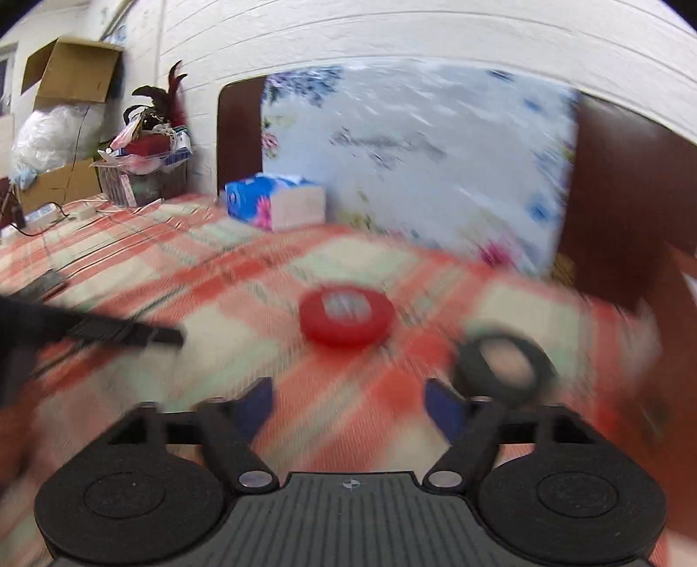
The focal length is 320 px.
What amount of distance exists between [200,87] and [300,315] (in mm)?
689

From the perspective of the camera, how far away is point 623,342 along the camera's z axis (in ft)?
0.758

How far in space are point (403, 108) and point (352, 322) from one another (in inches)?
12.00

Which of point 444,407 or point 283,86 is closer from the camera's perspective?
point 444,407

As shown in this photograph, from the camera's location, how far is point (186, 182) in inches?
26.11

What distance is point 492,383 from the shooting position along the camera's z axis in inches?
7.20

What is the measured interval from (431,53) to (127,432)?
476 mm

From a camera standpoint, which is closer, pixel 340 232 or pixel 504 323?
pixel 504 323

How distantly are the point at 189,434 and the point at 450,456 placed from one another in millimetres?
69

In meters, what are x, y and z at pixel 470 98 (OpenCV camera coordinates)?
(0.140, -0.248, 0.311)

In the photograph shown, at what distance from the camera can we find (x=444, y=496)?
53 mm

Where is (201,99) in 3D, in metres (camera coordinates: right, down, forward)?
(-0.350, -0.476, 0.576)

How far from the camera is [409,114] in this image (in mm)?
360

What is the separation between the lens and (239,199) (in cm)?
44.7

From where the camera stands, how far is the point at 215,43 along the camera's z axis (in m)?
0.490

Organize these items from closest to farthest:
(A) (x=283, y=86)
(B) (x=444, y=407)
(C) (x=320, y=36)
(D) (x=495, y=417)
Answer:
(D) (x=495, y=417), (B) (x=444, y=407), (C) (x=320, y=36), (A) (x=283, y=86)

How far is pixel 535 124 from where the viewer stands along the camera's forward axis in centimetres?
28.2

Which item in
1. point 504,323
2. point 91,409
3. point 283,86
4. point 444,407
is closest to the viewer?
point 444,407

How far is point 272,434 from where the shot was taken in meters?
0.161

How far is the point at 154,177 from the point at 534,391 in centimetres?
76.6

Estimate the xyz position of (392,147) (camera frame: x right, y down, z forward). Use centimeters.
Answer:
(5.2, -21.0, 39.3)

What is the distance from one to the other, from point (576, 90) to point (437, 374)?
0.347 metres

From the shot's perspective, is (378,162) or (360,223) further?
(360,223)
